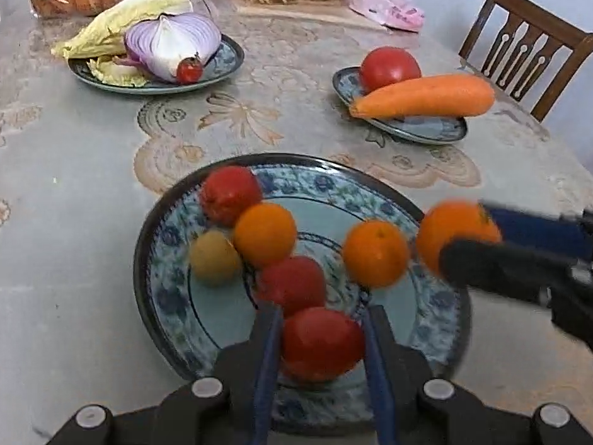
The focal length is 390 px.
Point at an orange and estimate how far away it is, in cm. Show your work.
Location: (374, 250)
Edge pixels: (366, 220), (386, 286)
Apparent span = sqrt((386 - 366)**2 + (286 - 220)**2) = 69 px
True span ~ 3.5 cm
Distance = focal length * true span / apparent span = 390 * 3.5 / 69 = 19.8 cm
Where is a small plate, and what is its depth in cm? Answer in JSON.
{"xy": [227, 59], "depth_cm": 35.0}
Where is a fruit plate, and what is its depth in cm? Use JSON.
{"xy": [189, 318], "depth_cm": 16.2}
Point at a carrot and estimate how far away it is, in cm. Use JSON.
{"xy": [448, 96], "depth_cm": 33.9}
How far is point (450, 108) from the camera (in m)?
0.347
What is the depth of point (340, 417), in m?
0.142
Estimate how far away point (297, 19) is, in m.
0.557
